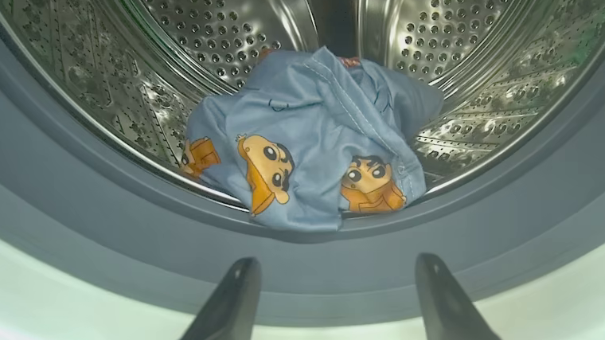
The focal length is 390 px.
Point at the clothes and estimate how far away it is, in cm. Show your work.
Location: (310, 146)
Edges: (292, 230), (327, 49)
Size in the image = √((327 - 292)² + (230 - 49)²) = 184 px
Physical size ≈ 10.5 cm
Depth = focal length · physical size / size in the image = 390 · 10.5 / 184 = 22.3 cm
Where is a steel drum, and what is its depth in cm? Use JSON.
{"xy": [476, 16], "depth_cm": 39.6}
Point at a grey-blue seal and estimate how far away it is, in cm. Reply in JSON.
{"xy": [595, 158], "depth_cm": 15.7}
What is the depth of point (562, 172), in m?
0.169
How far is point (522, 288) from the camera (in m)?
0.186
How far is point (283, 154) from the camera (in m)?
0.219
